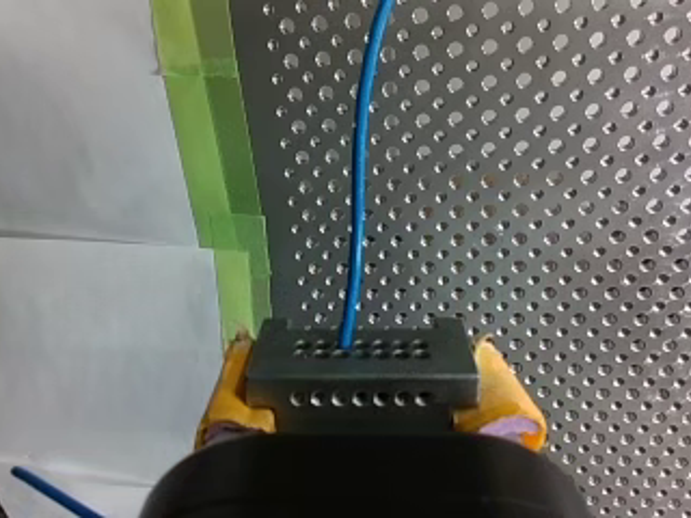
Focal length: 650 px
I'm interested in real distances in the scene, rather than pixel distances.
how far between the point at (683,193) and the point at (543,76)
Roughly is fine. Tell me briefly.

Estimated: 11 centimetres.

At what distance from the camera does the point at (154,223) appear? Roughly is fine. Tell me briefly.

About 47 centimetres from the camera.

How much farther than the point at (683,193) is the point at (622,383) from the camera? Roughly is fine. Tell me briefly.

Looks like 6 centimetres.

